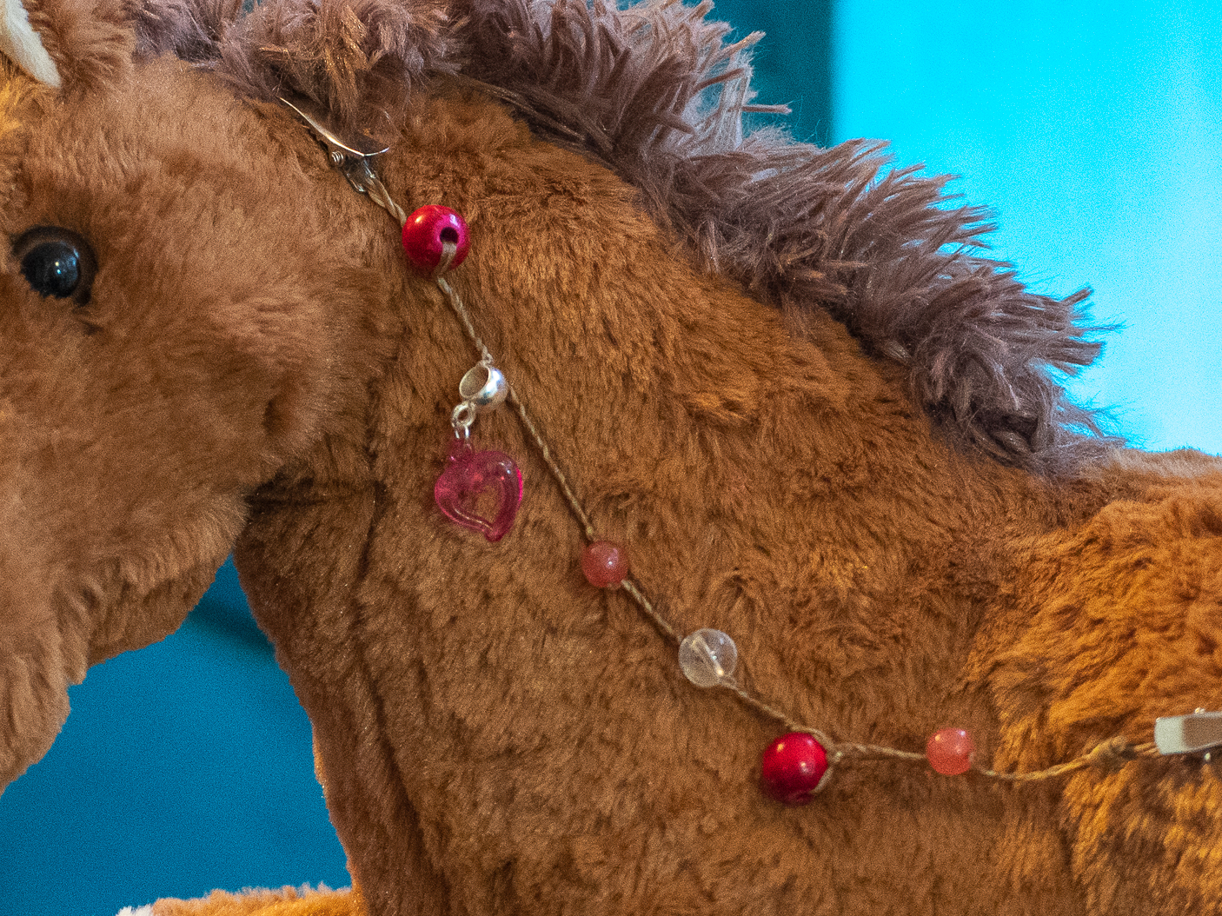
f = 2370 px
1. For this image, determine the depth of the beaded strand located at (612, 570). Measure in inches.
Somewhere near 17.9 inches.
